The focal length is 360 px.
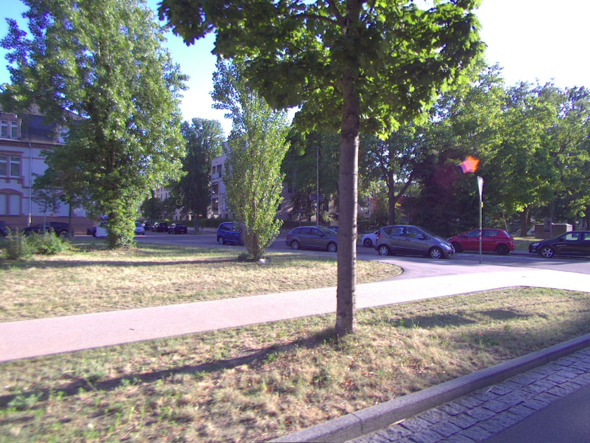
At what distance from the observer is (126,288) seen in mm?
7401

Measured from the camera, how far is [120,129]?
13.7 meters

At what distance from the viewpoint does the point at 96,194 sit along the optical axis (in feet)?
47.3

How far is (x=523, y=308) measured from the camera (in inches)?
270

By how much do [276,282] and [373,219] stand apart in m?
52.1

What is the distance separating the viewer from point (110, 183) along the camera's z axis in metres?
14.4

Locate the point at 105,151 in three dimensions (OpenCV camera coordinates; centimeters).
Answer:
(-737, -262, 1419)

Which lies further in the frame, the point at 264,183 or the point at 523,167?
the point at 523,167

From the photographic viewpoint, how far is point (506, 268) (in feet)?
40.8

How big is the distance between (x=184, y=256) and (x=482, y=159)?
25.2m

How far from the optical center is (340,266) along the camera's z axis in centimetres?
430

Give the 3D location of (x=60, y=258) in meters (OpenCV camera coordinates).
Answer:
(-6.95, 1.06, 10.76)

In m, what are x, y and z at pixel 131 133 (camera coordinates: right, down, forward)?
(-6.73, -3.47, 15.02)

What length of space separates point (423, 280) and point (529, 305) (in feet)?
8.40

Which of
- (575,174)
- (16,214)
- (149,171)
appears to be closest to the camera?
(149,171)

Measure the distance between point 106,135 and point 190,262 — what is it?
6.27m

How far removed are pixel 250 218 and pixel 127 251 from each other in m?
5.62

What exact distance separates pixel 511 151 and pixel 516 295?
30389mm

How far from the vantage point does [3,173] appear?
37.5 metres

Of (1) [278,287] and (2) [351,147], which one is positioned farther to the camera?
(1) [278,287]

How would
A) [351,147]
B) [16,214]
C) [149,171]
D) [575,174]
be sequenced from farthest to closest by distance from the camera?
[16,214] > [575,174] > [149,171] > [351,147]

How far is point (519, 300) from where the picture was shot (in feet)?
24.9

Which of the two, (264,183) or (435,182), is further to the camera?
(435,182)
